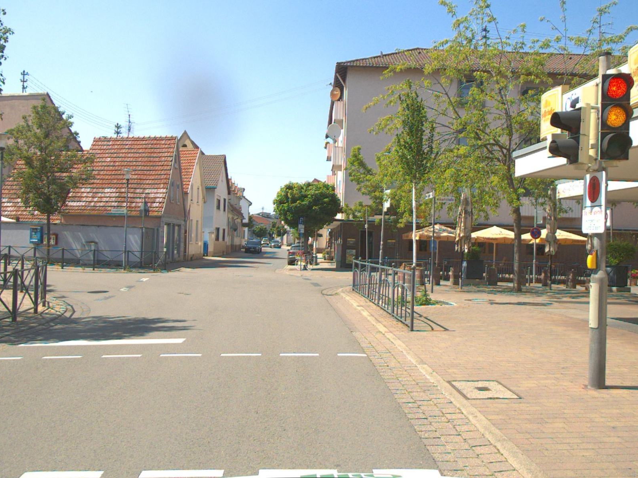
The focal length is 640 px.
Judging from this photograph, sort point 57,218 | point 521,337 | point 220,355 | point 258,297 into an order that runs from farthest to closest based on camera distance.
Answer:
point 57,218, point 258,297, point 521,337, point 220,355

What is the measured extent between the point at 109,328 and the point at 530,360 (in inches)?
284

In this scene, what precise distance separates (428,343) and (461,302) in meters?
6.10

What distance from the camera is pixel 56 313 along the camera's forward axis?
13.7 m

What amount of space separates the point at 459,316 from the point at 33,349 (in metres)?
7.51

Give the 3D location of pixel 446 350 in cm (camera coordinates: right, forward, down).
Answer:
(171, 865, 143)

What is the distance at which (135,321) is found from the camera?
40.8 feet

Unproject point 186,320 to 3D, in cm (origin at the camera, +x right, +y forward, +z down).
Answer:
(-260, 1259, 151)

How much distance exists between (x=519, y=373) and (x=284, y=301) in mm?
9861

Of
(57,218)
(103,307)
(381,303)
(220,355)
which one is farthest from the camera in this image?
(57,218)

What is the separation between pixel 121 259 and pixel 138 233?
1.67 m

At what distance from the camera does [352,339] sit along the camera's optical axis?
31.9 ft

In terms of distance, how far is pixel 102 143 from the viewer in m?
41.7

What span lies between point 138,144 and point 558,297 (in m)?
30.3

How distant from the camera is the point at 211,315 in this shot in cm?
1340

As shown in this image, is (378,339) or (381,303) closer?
(378,339)

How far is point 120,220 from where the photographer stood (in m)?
37.9

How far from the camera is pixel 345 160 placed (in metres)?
40.6

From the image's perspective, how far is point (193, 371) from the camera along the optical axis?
7.31 metres

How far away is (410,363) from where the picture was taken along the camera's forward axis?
7788 mm

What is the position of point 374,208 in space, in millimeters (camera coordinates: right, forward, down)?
(2931, 34278, -1563)

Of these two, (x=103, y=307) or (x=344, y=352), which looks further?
(x=103, y=307)
